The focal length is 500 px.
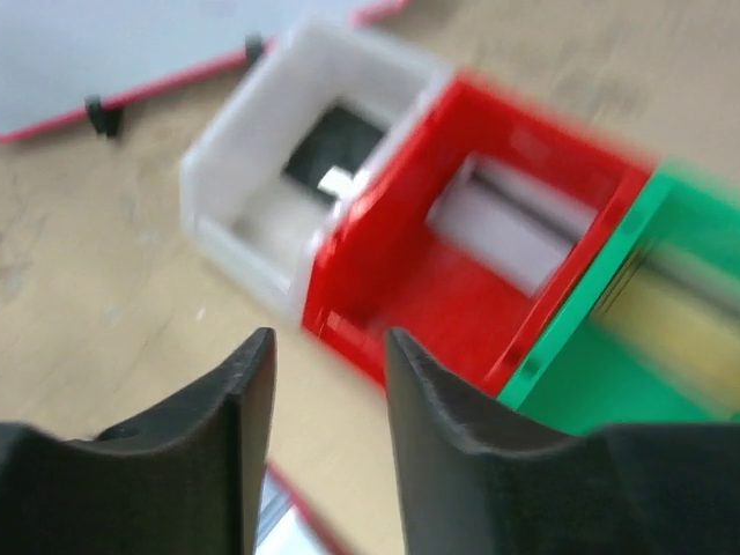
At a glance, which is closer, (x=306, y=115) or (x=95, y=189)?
(x=306, y=115)

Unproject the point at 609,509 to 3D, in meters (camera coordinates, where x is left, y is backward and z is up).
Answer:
(-0.017, -0.035, -0.016)

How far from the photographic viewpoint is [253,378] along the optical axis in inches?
3.99

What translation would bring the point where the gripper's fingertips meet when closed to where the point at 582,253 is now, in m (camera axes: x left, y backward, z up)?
(-0.117, -0.107, 0.029)

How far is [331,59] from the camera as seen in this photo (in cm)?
35.6

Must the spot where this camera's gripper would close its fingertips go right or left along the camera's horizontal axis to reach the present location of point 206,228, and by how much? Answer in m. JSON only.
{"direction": "left", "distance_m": 0.102}

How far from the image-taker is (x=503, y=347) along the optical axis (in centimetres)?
32.2

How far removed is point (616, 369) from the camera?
0.304 metres

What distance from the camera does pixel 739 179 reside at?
0.329 meters

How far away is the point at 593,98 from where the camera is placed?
36.4cm

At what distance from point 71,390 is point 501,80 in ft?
1.341

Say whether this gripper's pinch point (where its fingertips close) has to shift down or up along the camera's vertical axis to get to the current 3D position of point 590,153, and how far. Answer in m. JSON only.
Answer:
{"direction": "up", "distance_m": 0.083}

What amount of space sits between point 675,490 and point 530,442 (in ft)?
0.126

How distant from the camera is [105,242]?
411mm

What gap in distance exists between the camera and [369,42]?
0.320 metres

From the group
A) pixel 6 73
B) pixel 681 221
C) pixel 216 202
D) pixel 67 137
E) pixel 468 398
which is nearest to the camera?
pixel 468 398

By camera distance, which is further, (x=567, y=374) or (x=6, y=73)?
(x=6, y=73)

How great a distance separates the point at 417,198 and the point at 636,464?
11.86 inches

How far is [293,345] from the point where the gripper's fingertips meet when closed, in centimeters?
21.1

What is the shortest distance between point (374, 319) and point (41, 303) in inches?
11.45

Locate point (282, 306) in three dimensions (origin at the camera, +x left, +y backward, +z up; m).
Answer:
(0.058, -0.327, -0.019)

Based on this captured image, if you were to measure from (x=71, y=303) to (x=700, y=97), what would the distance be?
493 mm

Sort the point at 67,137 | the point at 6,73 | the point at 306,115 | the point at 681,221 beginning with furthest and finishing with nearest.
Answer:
the point at 67,137 → the point at 6,73 → the point at 306,115 → the point at 681,221

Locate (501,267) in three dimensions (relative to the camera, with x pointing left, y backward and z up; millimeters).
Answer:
(-84, -332, 6)

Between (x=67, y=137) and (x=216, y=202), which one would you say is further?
(x=67, y=137)

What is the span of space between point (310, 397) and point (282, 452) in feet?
0.135

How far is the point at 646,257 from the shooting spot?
0.305 metres
